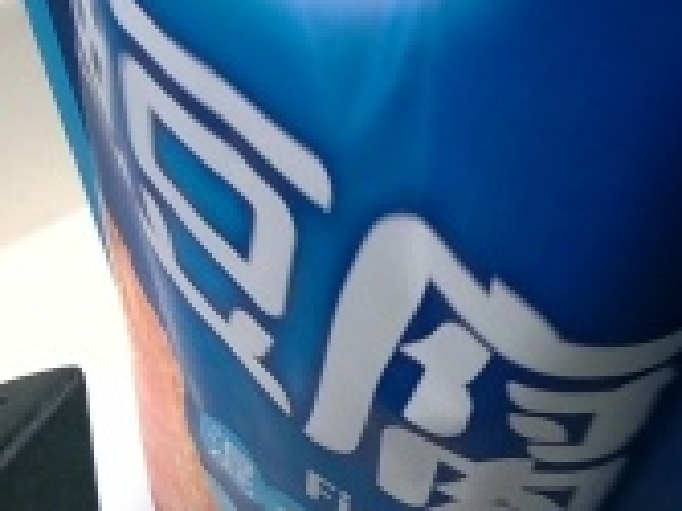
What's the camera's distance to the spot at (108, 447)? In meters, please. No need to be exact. 0.25 m.
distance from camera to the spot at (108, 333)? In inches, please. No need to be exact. About 11 in from the camera.
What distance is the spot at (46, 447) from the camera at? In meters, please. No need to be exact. Depth: 0.08 m.
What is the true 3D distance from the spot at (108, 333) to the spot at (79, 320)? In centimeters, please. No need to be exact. roughly 1 cm
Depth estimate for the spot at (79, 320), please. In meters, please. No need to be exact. Depth: 0.27 m.
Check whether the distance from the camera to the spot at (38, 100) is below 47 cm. yes
